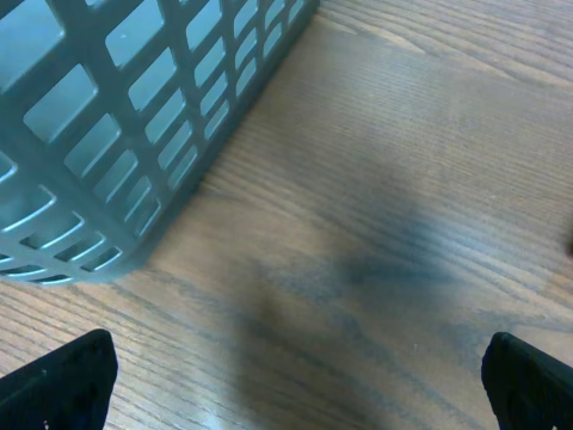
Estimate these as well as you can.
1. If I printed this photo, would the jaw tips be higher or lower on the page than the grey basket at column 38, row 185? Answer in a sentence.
In the photo, the jaw tips appear lower than the grey basket at column 38, row 185.
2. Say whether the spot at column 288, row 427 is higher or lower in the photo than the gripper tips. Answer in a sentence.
In the photo, the spot at column 288, row 427 appears lower than the gripper tips.
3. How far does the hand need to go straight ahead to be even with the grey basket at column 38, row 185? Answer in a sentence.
The remaining forward travel before the fingers are even with the grey basket is 1.5 inches.
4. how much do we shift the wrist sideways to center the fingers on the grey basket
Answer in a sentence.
Seen from the wrist camera, the grey basket is offset from the fingertips by 3.1 inches left.
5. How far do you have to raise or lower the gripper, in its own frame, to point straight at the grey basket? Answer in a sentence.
In the gripper's own frame, the grey basket's up/down displacement from the approach line is 1.1 inches up.
